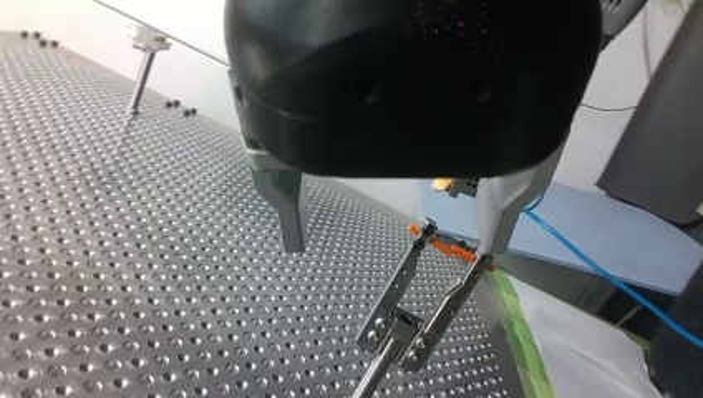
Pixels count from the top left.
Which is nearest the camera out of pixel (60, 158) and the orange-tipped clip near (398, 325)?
The orange-tipped clip near (398, 325) is the nearer one.
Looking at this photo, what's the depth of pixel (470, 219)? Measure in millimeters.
The camera is 946 millimeters from pixel (470, 219).
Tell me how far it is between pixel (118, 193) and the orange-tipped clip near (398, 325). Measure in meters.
It's about 0.35 meters.
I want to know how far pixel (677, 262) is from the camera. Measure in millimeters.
It's 973 millimeters away.
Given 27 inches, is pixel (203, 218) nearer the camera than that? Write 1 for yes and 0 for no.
1
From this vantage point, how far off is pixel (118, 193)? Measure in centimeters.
Its depth is about 46 centimeters.
